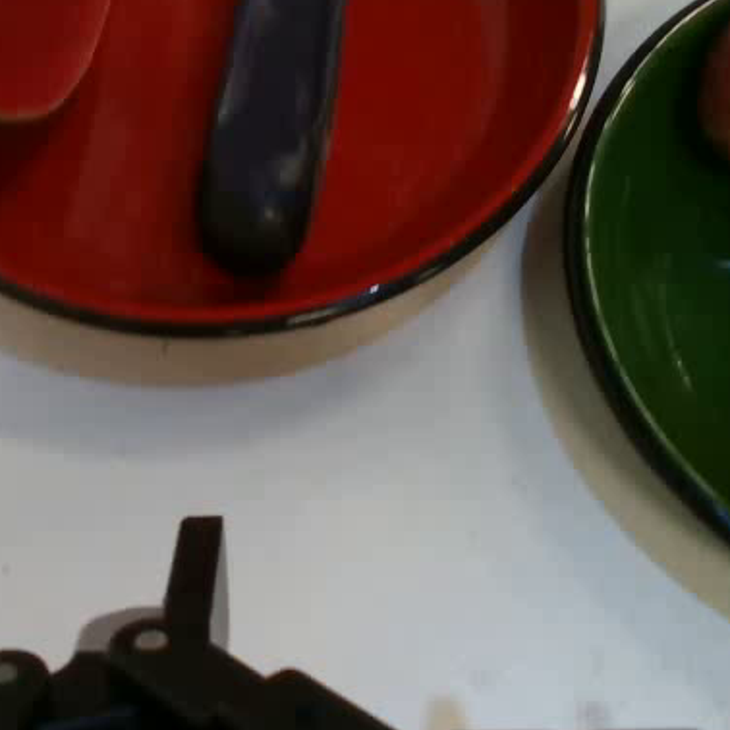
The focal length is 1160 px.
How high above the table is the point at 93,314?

0.032 m.

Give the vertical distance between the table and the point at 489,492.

0.000 m.

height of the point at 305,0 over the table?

0.040 m.

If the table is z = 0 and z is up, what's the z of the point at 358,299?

0.032 m.

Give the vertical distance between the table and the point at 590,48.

0.034 m.

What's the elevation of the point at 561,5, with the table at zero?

0.027 m.

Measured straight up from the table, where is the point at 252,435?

0.000 m.

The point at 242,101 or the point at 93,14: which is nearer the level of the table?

The point at 93,14.

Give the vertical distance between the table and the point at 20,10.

0.048 m.

